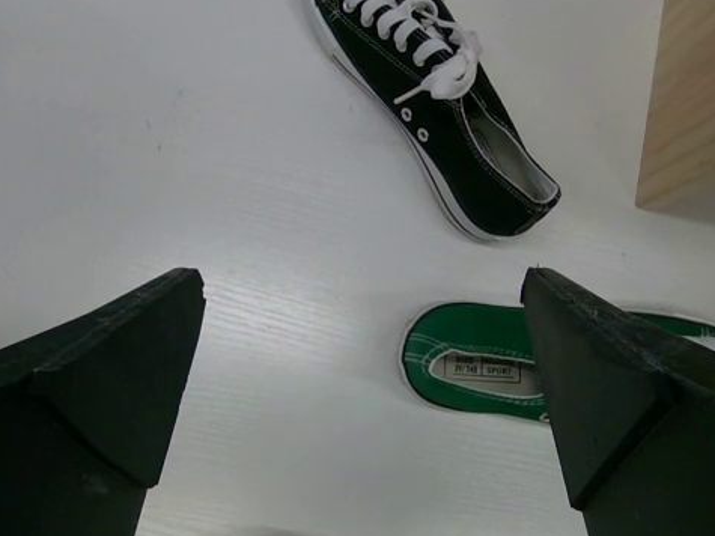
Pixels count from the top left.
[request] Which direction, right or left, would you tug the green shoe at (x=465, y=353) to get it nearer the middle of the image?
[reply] Left
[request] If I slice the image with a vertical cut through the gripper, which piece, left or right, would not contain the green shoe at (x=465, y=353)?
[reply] Left
